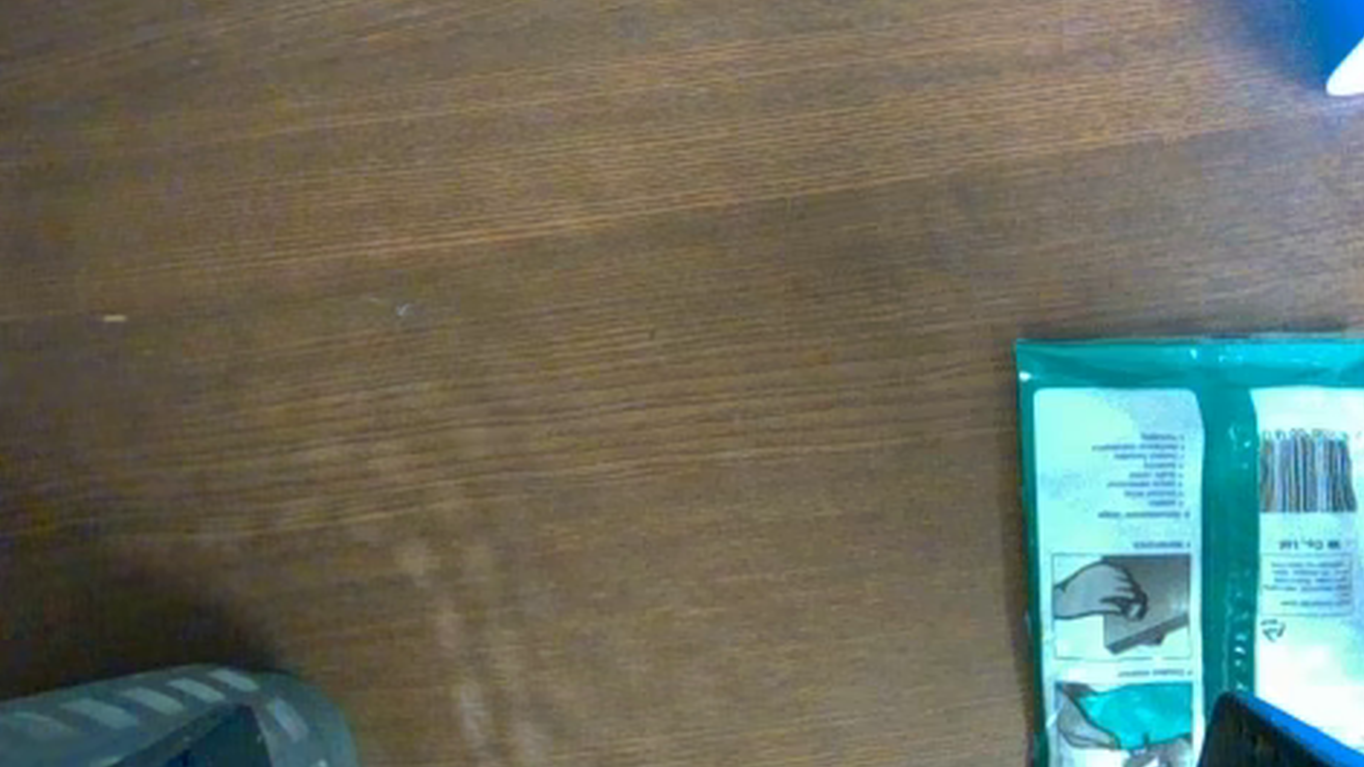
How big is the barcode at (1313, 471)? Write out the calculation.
Actual size ≈ 3.4 cm
Opposite edges: (1261, 471), (1350, 471)
Size in the image = 1350 - 1261 = 89 px
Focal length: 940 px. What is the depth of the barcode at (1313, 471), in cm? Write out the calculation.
Depth = focal length × actual size / size in the image = 940 × 3.4 / 89 = 35.9 cm
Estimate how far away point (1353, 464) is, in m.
0.346
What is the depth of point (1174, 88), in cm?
37.1
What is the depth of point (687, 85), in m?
0.385
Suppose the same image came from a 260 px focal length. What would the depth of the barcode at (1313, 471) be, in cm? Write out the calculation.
Depth = focal length × actual size / size in the image = 260 × 3.4 / 89 = 9.9 cm
